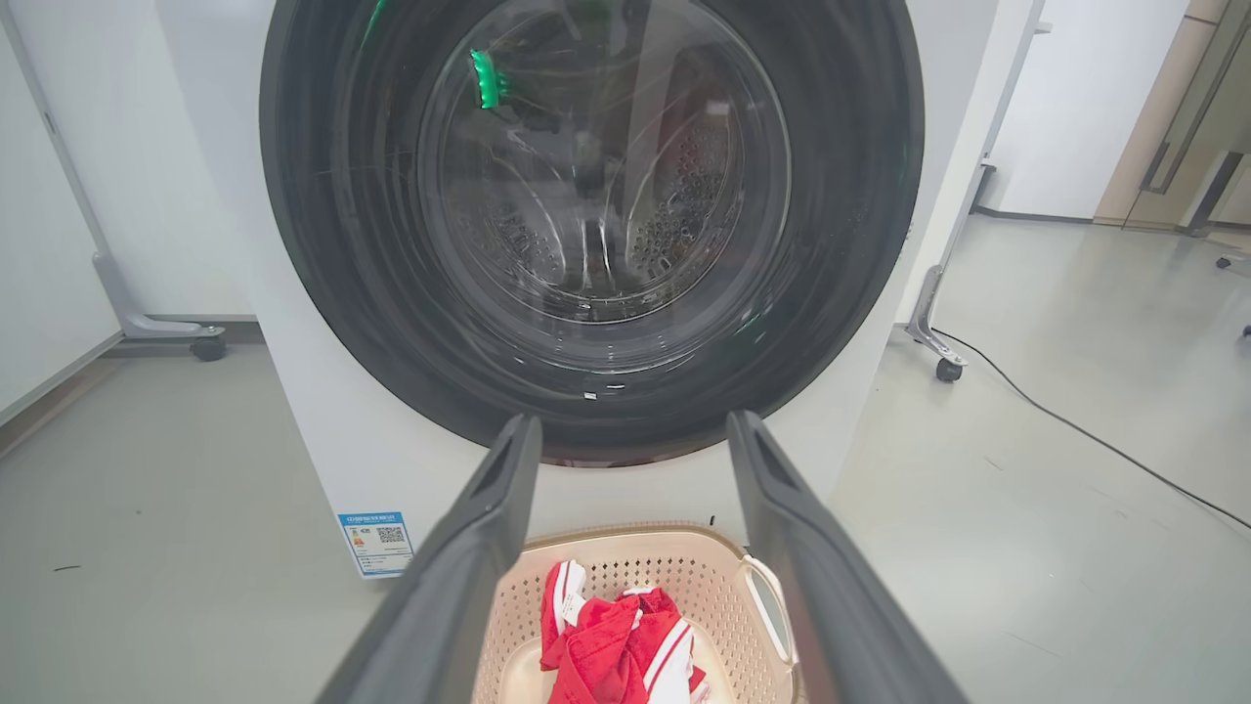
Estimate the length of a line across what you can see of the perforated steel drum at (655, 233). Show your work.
True size ≈ 45.1 cm
Endpoints: (282, 233), (902, 233)
Apparent size = 902 - 282 = 620 px
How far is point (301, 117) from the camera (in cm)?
29.2
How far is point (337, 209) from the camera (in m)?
0.326
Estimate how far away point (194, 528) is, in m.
0.603
